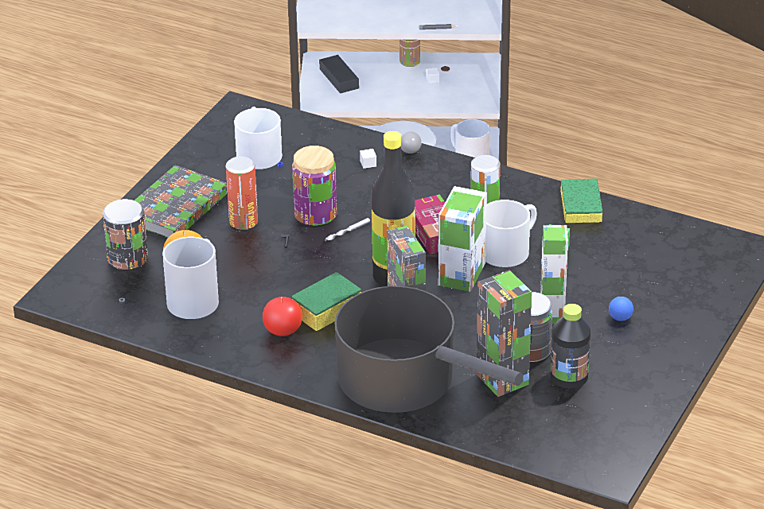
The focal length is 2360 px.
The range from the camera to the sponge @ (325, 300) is 4.12 metres.
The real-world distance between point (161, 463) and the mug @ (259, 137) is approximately 1.04 metres.
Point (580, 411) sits 3.94 metres from the camera.
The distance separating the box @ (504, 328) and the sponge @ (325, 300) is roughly 0.38 metres.
